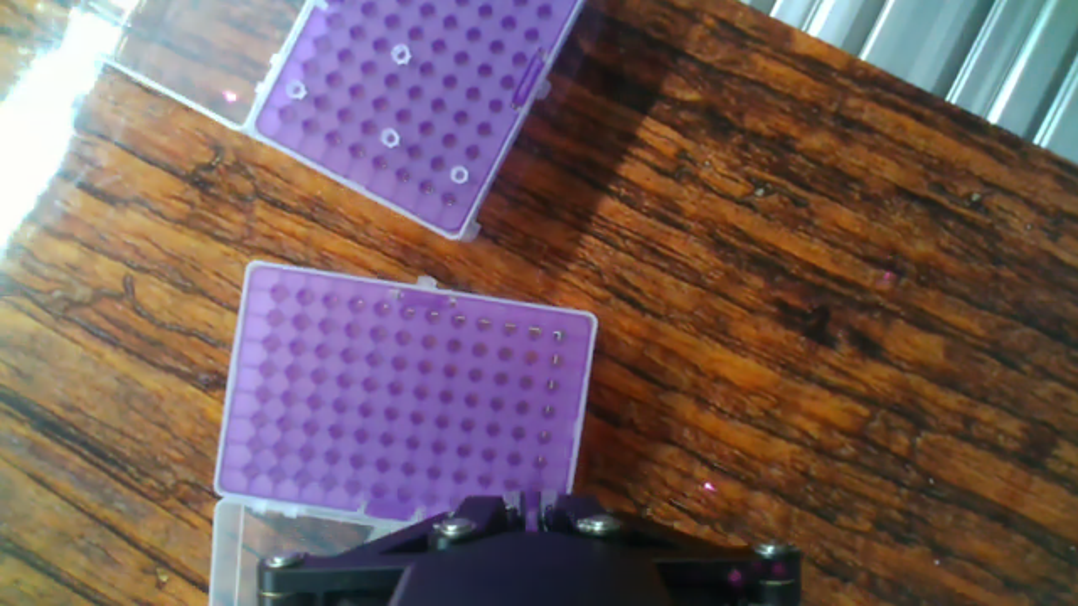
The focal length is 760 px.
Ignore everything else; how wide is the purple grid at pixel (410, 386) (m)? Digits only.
0.082
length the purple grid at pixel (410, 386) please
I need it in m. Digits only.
0.123
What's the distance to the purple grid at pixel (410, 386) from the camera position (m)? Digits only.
0.270
